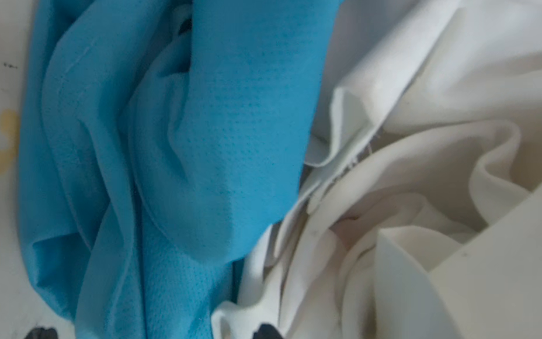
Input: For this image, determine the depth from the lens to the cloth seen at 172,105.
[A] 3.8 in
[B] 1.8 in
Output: [A]
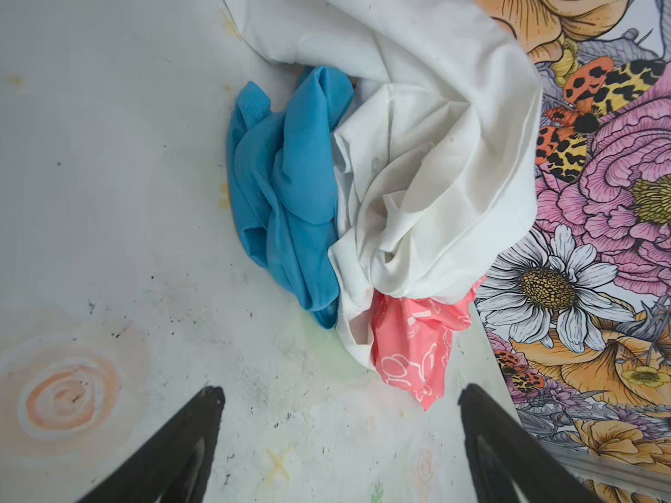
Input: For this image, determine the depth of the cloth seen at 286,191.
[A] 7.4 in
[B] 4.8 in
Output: [A]
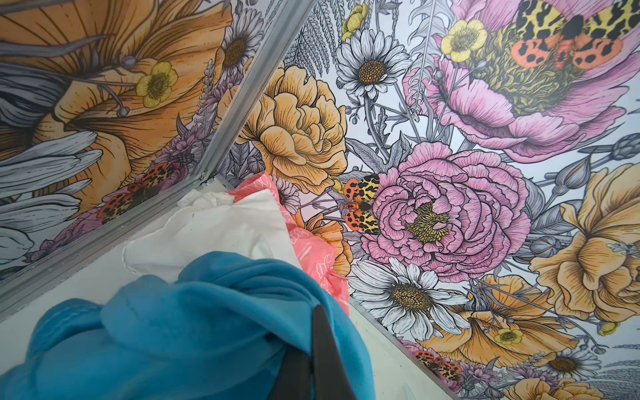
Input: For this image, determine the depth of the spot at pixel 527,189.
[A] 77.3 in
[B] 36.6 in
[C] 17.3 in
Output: [C]
